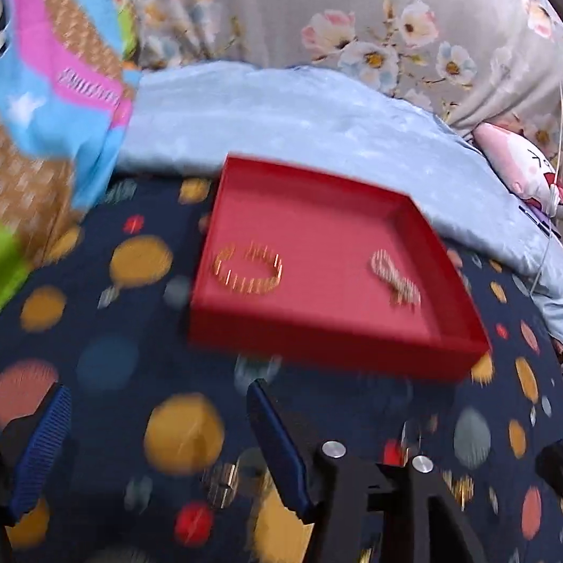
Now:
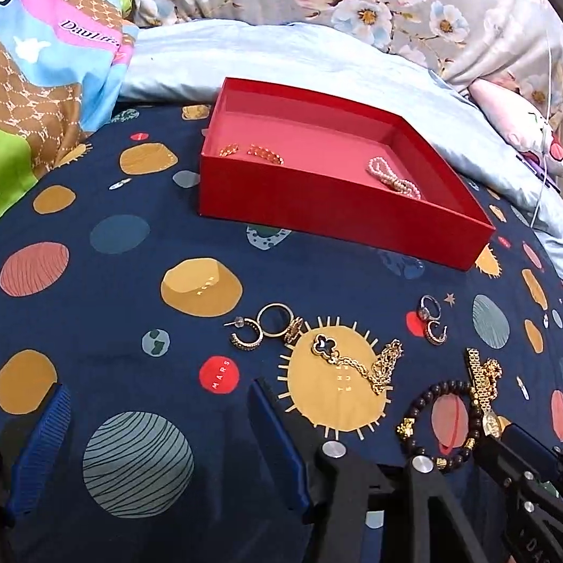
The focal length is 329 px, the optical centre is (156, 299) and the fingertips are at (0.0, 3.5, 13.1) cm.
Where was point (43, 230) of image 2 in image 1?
[32, 348]
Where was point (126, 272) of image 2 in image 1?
[112, 414]
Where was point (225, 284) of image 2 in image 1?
[207, 436]
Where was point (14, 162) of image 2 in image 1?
[2, 258]
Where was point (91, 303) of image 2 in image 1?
[78, 446]
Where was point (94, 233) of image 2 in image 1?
[82, 361]
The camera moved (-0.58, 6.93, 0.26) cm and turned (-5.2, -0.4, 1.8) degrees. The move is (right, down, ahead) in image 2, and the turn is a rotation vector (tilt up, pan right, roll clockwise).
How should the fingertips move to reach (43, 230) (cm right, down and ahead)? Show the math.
Match in image 1: (32, 348)
Lens distortion: too large to triangulate
Estimated depth ≈ 23.0 cm
Right of the camera ≈ -8.4 cm
Down from the camera ≈ -5.1 cm
From the fingertips = (right, down, depth) − fingertips = (-8.4, -5.1, 23.0) − (0.0, 3.5, 13.1) = (-8.4, -8.6, 9.9) cm
Would the fingertips close on that exact spot? no
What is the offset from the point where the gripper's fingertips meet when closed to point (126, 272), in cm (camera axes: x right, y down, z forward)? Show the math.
Match in image 1: (112, 414)
Lens distortion: small
Corrected for the turn = (112, 414) rotated by (5.2, 0.4, -1.8) degrees = (119, 383)
Parallax in y = 383 − 272 = 111 px
Pixels from centre = 383 − 299 = 84 px
Depth = (focal length × move down − pixels from centre × move ahead) / parallax = (329 × 6.93 − 84 × 0.26) / 111 = (2279.97 − 21.84) / 111 = 2258.13 / 111 = 20.3 cm
Right of the camera = (x − centre x) × depth / focal length = (126 − 156) × 20.3 / 329 = -1.9 cm
Down from the camera = (y − centre y) × depth / focal length = (272 − 299) × 20.3 / 329 = -1.7 cm
From the fingertips = (right, down, depth) − fingertips = (-1.9, -1.7, 20.3) − (0.0, 3.5, 13.1) = (-1.9, -5.2, 7.2) cm
Would the fingertips close on that exact spot? no
